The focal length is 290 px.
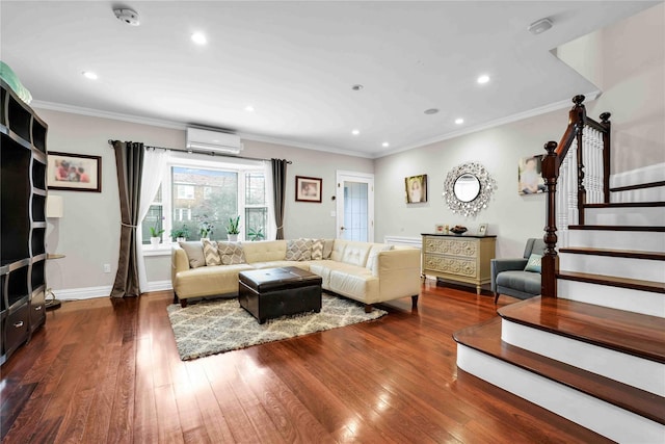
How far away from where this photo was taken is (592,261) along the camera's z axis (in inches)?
89.2

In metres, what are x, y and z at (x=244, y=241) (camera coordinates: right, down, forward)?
(-1.51, 0.34, 5.06)

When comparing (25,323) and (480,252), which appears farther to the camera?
(480,252)

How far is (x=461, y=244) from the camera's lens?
4590 millimetres

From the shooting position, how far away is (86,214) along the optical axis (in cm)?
415

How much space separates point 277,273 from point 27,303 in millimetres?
2256

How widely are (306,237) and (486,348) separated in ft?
14.5

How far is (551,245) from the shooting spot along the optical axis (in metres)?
2.32

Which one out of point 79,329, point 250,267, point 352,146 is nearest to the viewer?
point 79,329

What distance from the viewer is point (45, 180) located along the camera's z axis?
3131mm

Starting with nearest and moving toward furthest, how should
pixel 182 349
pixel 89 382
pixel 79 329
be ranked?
pixel 89 382
pixel 182 349
pixel 79 329

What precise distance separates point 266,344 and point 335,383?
0.87 meters

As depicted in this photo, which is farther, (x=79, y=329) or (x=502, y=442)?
(x=79, y=329)

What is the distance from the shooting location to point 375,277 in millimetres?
3467

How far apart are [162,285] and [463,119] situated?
5.35m

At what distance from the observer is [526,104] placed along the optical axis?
3.90 metres

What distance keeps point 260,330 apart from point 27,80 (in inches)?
148

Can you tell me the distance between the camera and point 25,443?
144 centimetres

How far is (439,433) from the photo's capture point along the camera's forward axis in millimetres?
1515

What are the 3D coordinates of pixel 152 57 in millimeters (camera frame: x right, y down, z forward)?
(-1695, -1543, 2762)

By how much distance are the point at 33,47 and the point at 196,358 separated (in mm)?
3064

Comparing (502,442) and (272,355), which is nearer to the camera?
(502,442)

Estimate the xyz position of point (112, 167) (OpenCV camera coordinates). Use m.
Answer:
(-3.22, -0.79, 4.31)
